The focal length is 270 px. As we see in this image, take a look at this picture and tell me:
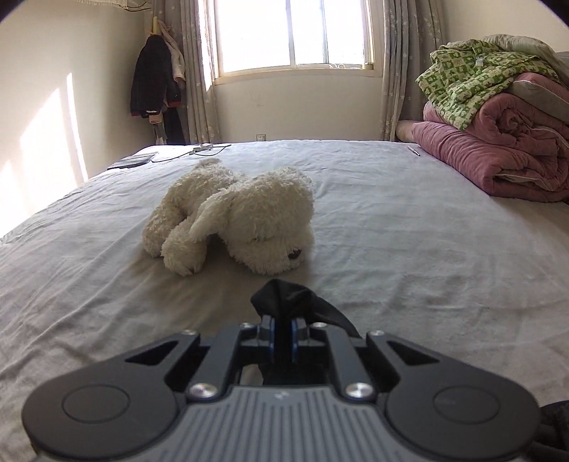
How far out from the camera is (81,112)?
1.307 meters

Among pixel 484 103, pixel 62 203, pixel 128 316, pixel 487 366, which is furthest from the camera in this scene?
pixel 62 203

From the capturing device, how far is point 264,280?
12.65 inches

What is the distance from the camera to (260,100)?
6.690 ft

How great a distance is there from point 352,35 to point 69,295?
8.598 ft

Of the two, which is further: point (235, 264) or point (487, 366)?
point (235, 264)

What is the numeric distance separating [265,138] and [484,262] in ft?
7.210

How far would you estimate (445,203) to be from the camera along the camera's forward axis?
1.643 feet

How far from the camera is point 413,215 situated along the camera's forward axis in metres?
0.452

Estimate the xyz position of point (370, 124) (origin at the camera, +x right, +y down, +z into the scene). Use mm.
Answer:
(747, -1056, 1961)

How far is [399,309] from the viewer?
0.854 feet

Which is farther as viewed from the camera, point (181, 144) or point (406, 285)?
point (181, 144)

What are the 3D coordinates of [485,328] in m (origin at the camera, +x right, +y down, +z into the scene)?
(0.224, 0.086, 0.218)

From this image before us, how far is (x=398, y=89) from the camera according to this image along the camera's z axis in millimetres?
1654

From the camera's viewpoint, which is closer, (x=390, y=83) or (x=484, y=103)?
(x=484, y=103)

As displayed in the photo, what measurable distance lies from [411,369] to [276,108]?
2.353 metres

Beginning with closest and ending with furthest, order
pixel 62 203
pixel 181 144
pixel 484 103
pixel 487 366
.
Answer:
pixel 487 366
pixel 484 103
pixel 62 203
pixel 181 144

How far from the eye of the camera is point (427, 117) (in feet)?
2.992

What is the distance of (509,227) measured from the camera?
0.390 m

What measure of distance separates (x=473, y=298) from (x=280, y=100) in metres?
2.224

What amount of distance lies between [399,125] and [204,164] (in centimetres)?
187.9

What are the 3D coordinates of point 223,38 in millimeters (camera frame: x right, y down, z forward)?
(-535, -1965, 1843)

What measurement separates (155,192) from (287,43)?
206.8 cm
